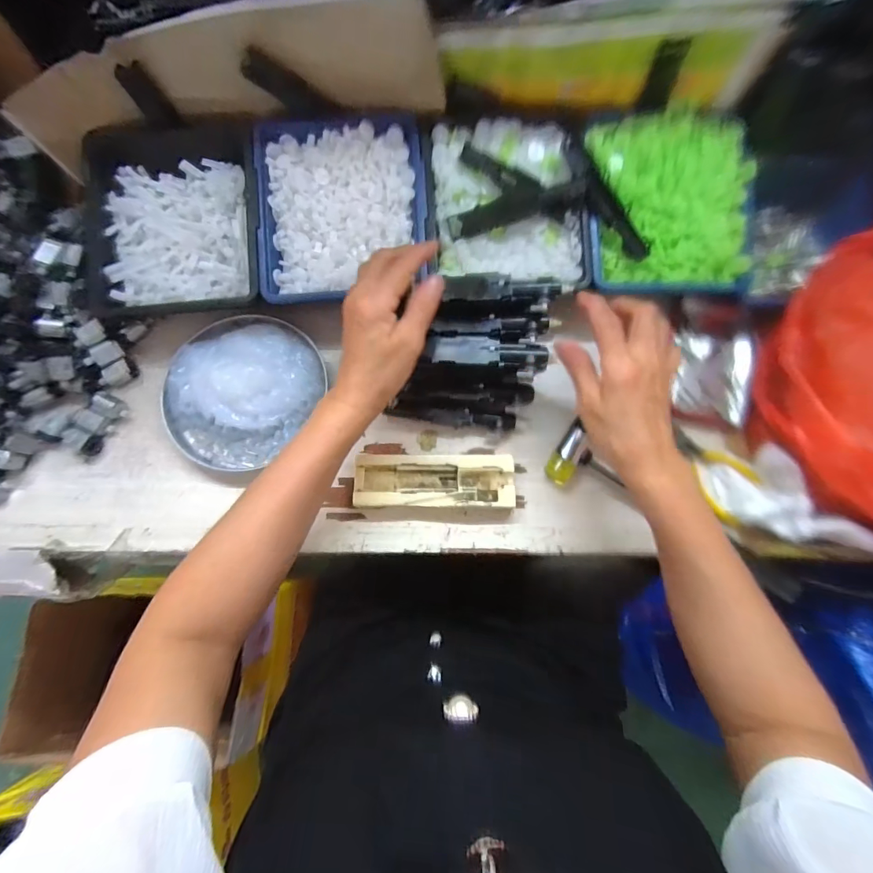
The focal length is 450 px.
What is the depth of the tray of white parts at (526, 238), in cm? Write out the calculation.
Endpoints: (510, 118), (510, 277)
Real span ~ 14.3 cm
Apparent span = 277 - 118 = 159 px
Depth = focal length * real span / apparent span = 450 * 14.3 / 159 = 40.5 cm
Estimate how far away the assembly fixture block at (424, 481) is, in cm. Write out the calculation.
Endpoints: (353, 480), (514, 481)
Real span ~ 14.3 cm
Apparent span = sqrt((514 - 353)**2 + (481 - 480)**2) = 161 px
Depth = focal length * real span / apparent span = 450 * 14.3 / 161 = 40.0 cm
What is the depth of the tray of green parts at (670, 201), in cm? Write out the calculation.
Endpoints: (670, 111), (670, 293)
Real span ~ 16.5 cm
Apparent span = 293 - 111 = 182 px
Depth = focal length * real span / apparent span = 450 * 16.5 / 182 = 40.8 cm
